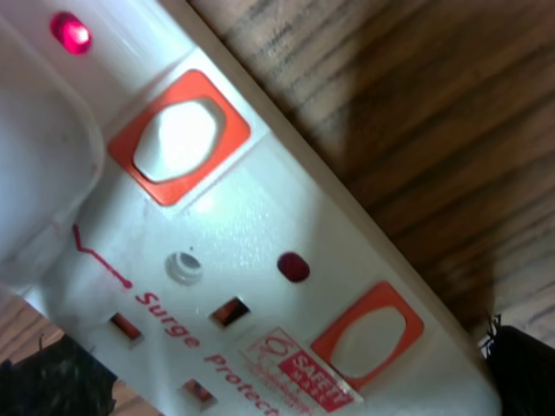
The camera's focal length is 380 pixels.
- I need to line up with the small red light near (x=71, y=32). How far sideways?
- Left 38 mm.
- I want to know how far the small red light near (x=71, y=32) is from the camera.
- About 60 mm.
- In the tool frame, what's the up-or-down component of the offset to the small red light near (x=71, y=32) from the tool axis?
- Up 72 mm.
